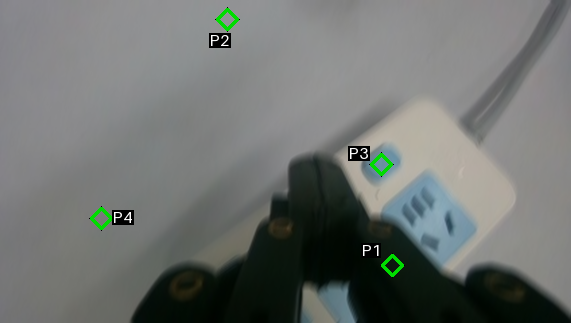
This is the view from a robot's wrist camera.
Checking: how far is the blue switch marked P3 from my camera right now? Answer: 13.5 cm.
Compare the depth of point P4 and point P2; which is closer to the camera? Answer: Point P4.
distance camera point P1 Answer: 5.8 cm.
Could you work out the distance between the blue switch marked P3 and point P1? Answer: 8.3 cm.
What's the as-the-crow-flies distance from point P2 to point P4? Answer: 13.9 cm.
